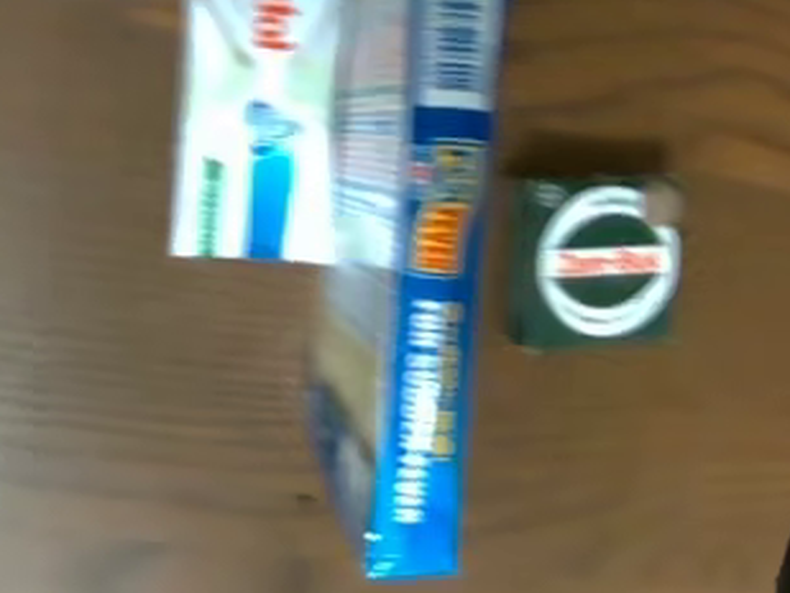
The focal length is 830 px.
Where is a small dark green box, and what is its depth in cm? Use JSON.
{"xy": [599, 267], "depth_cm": 30.5}
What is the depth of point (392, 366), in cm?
20.6
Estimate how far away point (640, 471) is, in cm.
35.7
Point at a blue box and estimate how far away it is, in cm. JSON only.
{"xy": [415, 246], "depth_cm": 20.2}
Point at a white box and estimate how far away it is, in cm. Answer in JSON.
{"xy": [269, 65], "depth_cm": 25.6}
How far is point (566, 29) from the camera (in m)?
0.315
